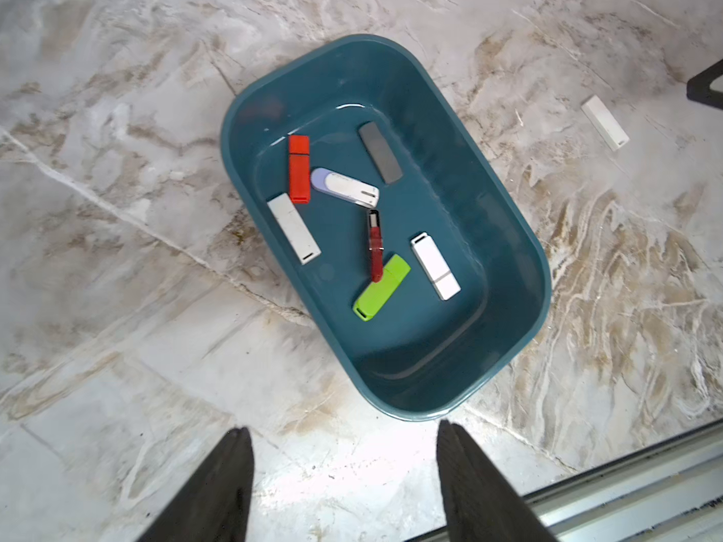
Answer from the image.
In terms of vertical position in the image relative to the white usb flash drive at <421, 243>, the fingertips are further down.
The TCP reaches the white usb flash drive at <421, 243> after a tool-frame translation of 6 centimetres to the right, 4 centimetres down and 20 centimetres forward.
